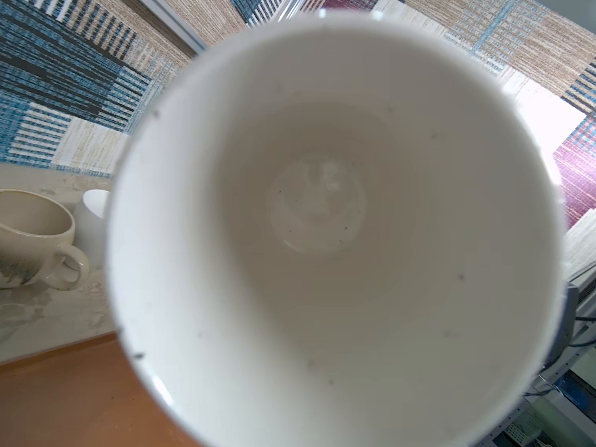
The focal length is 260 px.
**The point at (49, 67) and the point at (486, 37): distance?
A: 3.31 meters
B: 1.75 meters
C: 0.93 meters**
C

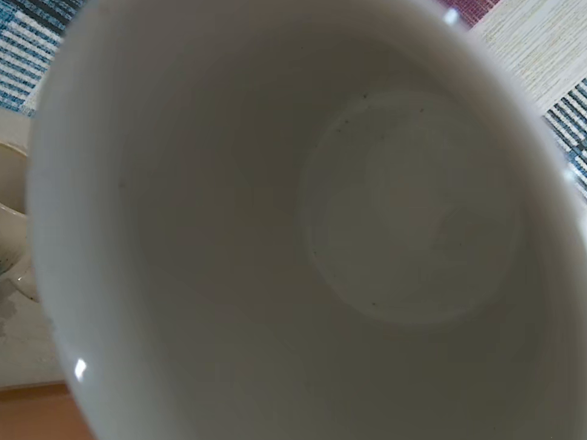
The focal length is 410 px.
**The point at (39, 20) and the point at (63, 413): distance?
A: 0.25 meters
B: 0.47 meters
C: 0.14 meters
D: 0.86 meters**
B

